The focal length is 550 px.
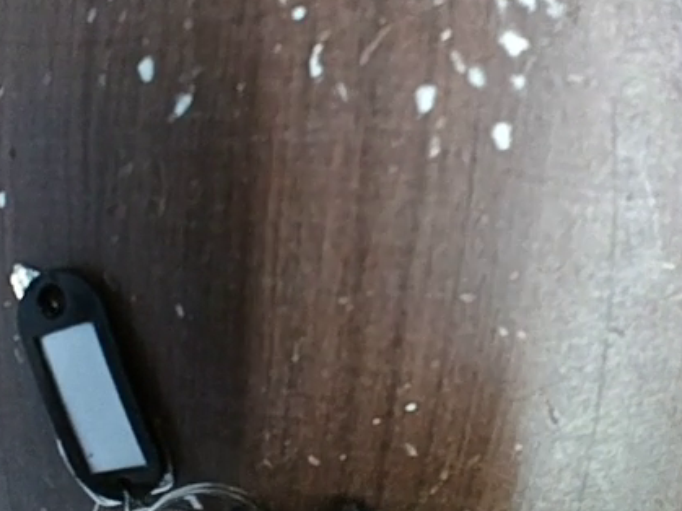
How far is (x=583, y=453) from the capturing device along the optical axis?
8.7 centimetres

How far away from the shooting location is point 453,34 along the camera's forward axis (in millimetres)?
81

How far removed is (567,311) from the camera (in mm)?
84

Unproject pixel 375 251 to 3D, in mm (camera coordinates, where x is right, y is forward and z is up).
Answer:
(5, 87, 1)

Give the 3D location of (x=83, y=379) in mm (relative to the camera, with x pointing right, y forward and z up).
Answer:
(-48, 94, -24)

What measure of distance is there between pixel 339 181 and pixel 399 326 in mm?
25

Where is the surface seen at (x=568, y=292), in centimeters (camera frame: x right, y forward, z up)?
(3.7, 8.4, -0.6)

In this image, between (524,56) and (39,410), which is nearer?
(524,56)

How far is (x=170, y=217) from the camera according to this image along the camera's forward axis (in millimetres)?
91

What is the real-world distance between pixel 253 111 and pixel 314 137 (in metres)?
0.011

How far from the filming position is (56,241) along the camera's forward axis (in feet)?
0.312

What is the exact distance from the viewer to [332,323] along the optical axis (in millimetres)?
90

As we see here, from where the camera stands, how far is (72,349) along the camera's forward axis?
94 millimetres

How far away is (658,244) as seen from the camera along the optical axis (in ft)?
0.264

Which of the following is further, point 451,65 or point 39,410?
point 39,410

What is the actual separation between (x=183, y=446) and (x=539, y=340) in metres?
0.068

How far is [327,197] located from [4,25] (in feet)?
0.251

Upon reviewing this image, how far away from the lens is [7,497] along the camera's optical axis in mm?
108

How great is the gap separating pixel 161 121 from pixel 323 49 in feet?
0.099

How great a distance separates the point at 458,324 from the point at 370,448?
0.027 meters
